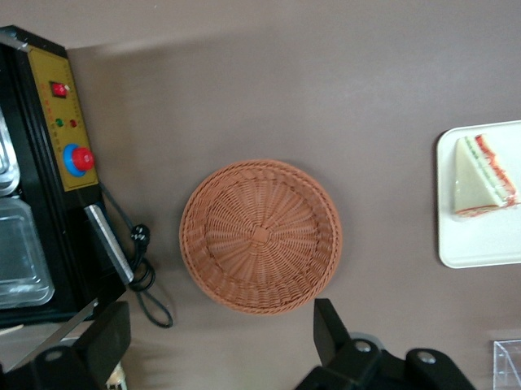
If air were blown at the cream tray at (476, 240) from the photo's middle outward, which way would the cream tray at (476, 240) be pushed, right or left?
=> Right.
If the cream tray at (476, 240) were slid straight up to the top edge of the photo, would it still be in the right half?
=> Yes.
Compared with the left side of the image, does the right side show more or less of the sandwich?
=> More.
